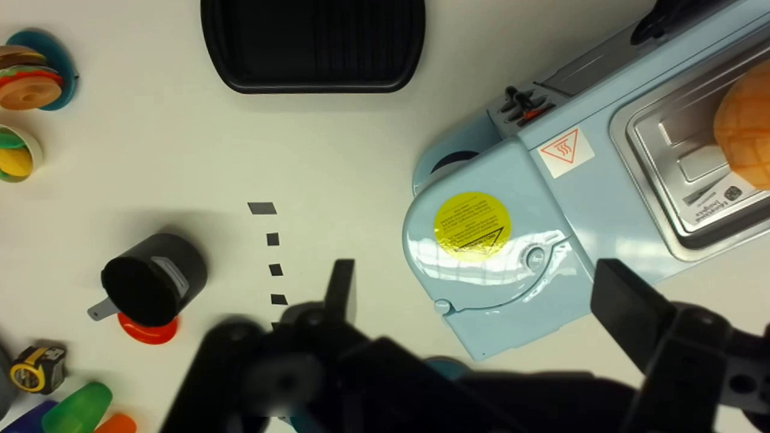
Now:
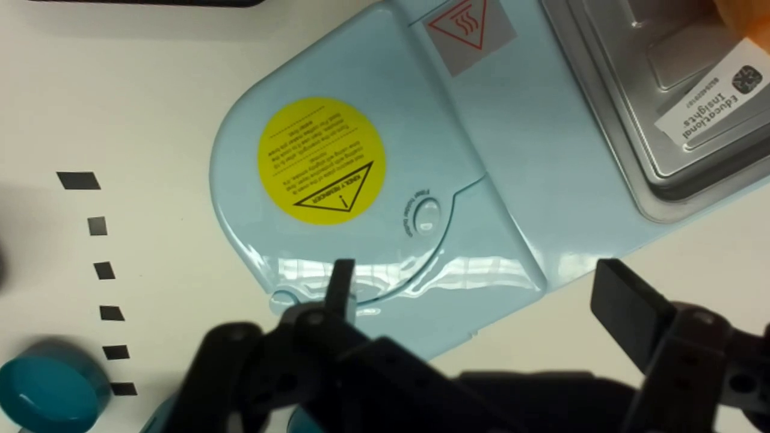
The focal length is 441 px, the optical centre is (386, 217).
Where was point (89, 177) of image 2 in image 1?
[270, 206]
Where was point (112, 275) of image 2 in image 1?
[281, 273]
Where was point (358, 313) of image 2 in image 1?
[489, 312]
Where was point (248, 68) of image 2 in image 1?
[385, 129]
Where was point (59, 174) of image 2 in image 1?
[249, 204]
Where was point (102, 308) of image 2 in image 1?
[272, 295]
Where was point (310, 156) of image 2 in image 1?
[466, 223]
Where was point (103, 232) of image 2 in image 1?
[277, 243]
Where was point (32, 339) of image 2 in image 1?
[221, 317]
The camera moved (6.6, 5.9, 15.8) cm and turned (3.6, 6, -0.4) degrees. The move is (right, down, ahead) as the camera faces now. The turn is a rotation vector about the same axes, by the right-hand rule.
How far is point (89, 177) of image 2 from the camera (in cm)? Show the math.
Same point in image 1: (270, 206)
Lens distortion: small
Without the rotation = (270, 206) rotated by (-3.6, -6, 0.4) degrees = (219, 233)
Parallax in x = 219 - 89 = 130 px
Pixels from centre = 219 - 386 = -167 px
Depth = (focal length * move right - pixels from centre * move ahead) / parallax = (441 * 6.6 - (-167) * 15.8) / 130 = (2910.6 - (-2638.6)) / 130 = 5549.2 / 130 = 42.7 cm
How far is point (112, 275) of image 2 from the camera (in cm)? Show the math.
Same point in image 1: (281, 273)
Lens distortion: small
Without the rotation = (281, 273) rotated by (-3.6, -6, 0.4) degrees = (229, 303)
Parallax in x = 229 - 112 = 117 px
Pixels from centre = 229 - 386 = -157 px
Depth = (focal length * move right - pixels from centre * move ahead) / parallax = (441 * 6.6 - (-157) * 15.8) / 117 = (2910.6 - (-2480.6)) / 117 = 5391.2 / 117 = 46.1 cm
